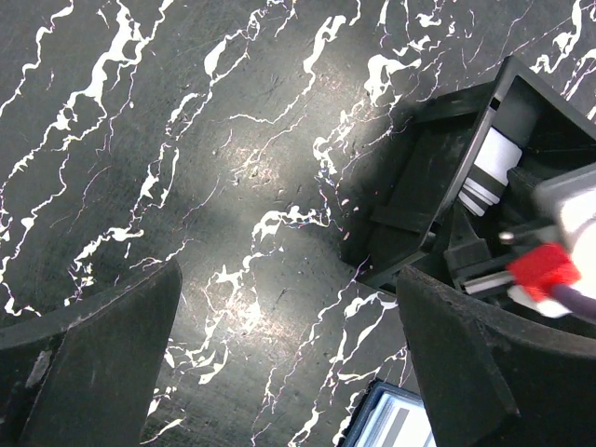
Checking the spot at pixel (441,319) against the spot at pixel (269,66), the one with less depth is the spot at pixel (441,319).
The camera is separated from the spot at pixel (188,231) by 10.6 in.
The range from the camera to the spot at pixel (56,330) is 3.1 in.
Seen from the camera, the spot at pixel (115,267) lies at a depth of 10.1 in.
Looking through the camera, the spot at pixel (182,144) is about 10.2 in away.
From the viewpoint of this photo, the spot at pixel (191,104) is 10.1 in away.
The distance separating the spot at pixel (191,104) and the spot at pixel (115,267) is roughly 5.0 in.
